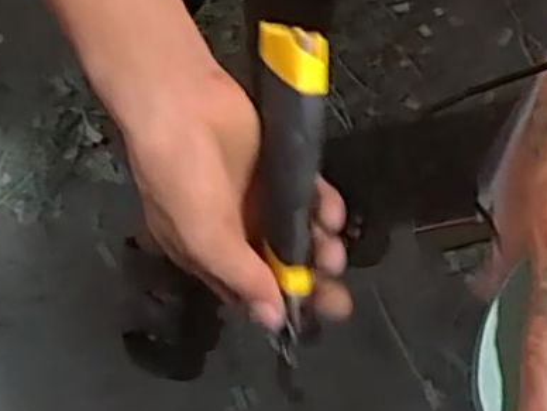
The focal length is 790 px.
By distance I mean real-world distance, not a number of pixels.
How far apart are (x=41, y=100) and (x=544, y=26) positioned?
33.58 inches

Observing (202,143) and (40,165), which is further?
(40,165)

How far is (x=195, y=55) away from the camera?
38.4 cm

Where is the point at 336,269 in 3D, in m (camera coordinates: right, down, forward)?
(0.030, 0.030, 0.378)

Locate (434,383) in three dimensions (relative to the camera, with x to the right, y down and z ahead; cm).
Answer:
(23.0, 25.3, 112.6)

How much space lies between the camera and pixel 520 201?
31.3cm

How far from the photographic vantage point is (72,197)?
1278mm

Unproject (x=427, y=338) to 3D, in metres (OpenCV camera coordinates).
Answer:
(0.224, 0.192, 1.149)

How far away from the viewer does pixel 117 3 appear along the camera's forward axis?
37.8 cm

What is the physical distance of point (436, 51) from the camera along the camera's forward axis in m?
1.348

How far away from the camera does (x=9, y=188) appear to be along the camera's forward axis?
1.299 meters

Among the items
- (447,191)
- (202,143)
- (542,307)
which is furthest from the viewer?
(447,191)

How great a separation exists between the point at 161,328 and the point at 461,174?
514 mm

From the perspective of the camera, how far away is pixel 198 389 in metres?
1.139

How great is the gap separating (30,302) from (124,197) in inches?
8.48

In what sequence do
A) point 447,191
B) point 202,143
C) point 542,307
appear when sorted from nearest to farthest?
point 542,307, point 202,143, point 447,191

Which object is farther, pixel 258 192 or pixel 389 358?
pixel 389 358

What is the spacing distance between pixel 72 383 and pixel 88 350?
0.050 meters

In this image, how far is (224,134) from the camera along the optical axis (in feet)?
1.251

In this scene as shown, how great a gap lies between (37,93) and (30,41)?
10.5cm

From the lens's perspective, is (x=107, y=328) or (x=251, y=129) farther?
(x=107, y=328)

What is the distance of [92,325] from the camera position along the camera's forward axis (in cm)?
118.9

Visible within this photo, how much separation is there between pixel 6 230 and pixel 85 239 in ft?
0.444
